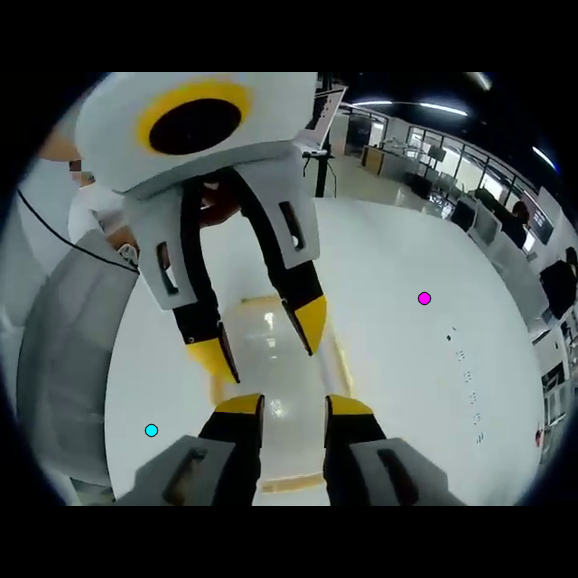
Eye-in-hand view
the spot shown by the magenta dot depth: 0.302 meters
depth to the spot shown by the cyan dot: 0.156 meters
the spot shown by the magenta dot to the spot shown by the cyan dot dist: 0.497 meters
